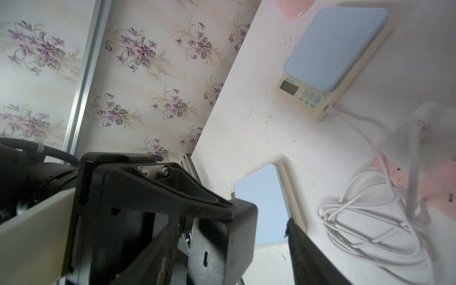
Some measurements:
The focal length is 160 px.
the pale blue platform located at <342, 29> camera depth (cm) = 26.6
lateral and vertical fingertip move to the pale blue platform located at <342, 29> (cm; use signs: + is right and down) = +18.6, -12.6
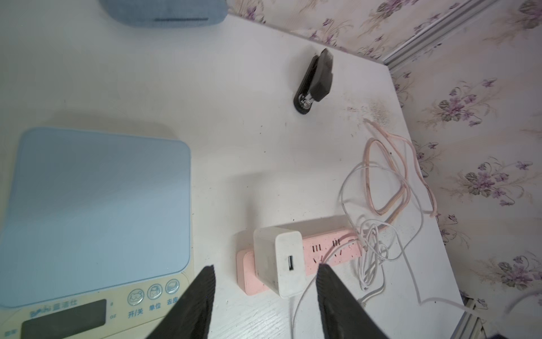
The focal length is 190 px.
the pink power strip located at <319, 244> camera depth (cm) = 27.9
